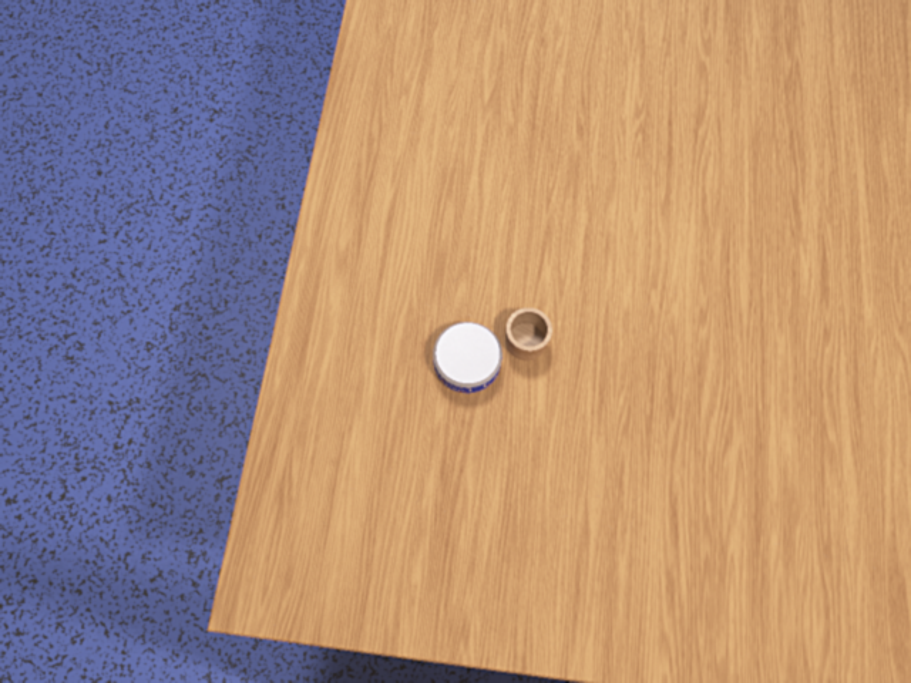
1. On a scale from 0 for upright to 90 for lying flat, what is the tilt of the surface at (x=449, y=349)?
Around 90°.
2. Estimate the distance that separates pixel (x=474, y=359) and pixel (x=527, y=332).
Around 3.5 inches.
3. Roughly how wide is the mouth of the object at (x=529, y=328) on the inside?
Around 1.8 inches.
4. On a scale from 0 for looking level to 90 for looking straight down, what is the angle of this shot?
Around 70°.
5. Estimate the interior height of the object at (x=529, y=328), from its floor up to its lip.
Around 1.5 inches.
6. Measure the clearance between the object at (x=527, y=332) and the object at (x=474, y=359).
Around 0.4 inches.
